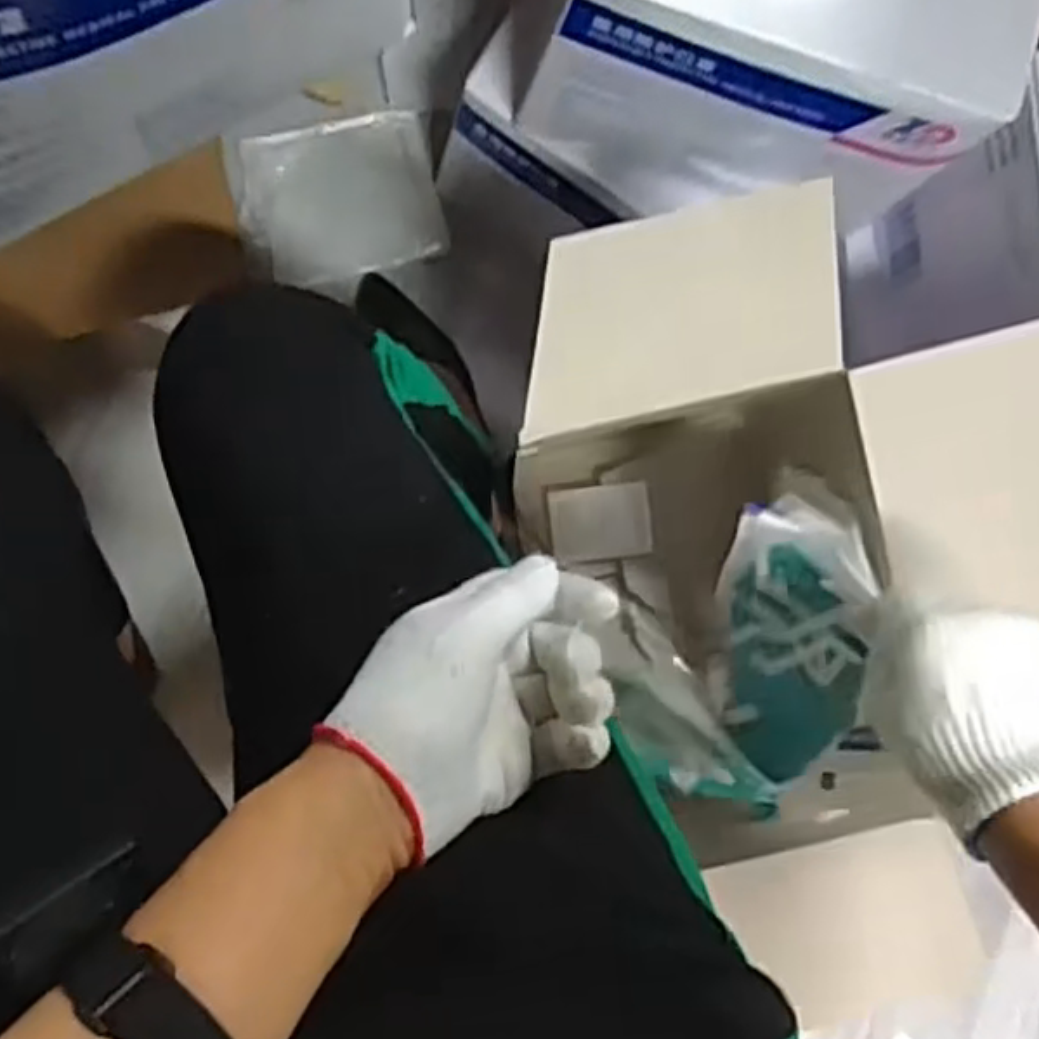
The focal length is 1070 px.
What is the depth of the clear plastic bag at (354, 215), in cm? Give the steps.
Opposite edges: (242, 229), (436, 189)
True size ≈ 16.9 cm
Apparent size = √((436 − 242)² + (229 − 189)²) = 198 px
Distance = focal length × true size ÷ apparent size = 1070 × 16.9 ÷ 198 = 91.3 cm
